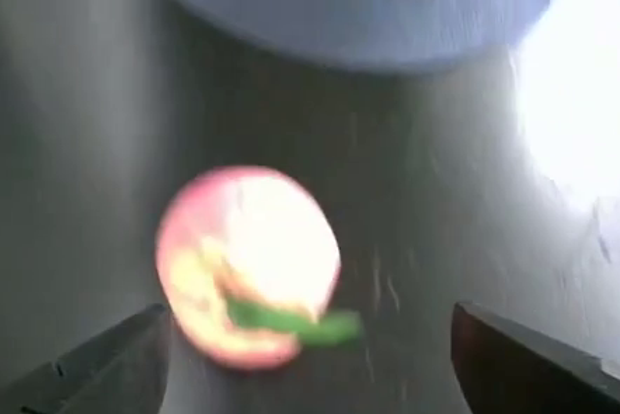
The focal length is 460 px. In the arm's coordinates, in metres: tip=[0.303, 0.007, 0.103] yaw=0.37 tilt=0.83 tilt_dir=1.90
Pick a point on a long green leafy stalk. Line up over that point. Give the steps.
Long green leafy stalk: pixel (254, 316)
Where the gripper would land: (291, 395)
Gap right in the image ~ -0.017 m
Gap up in the image ~ 0.020 m
Image right, in the arm's axes = (cos(yaw), sin(yaw)) = (cos(0.37), sin(0.37)) = (0.932, 0.362)
Image up, in the arm's axes = (-sin(yaw), cos(yaw)) = (-0.362, 0.932)
Move = gap right * image right + gap up * image up = -0.017 * (0.932, 0.362) + 0.020 * (-0.362, 0.932) = (-0.023, 0.012) m
Target = tip + move = (0.303, 0.007) + (-0.023, 0.012) = (0.280, 0.019) m
Length of the move = sqrt((-0.023)**2 + 0.012**2) = 0.026 m
Lined up already (within 0.02 m)? 0.026 >= 0.02, so no
